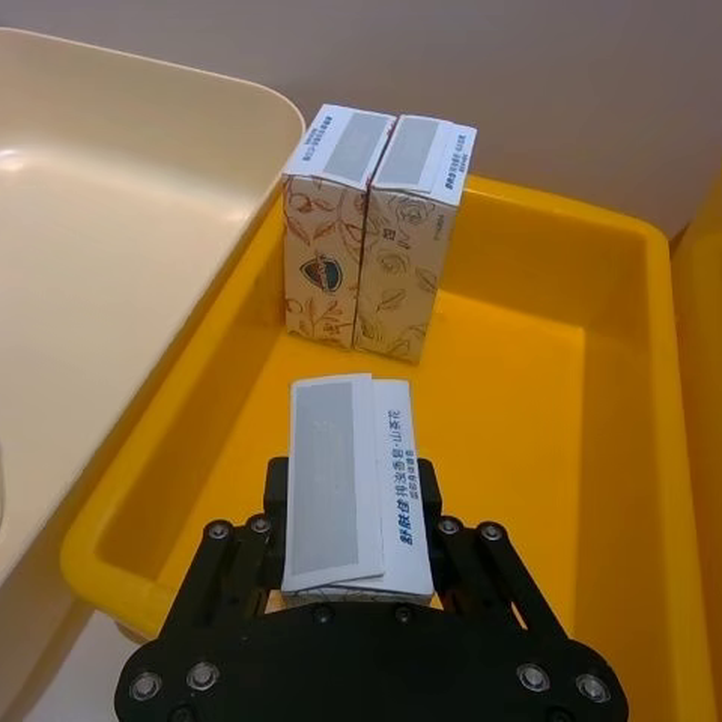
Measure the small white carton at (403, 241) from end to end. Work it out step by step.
Actual size ~ 11.1 cm
Edge pixels: (375, 350), (435, 119)
Size in the image = sqrt((435 - 375)**2 + (350 - 119)**2) = 239 px
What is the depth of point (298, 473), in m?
0.152
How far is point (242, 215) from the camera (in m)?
0.372
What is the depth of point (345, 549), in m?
0.141
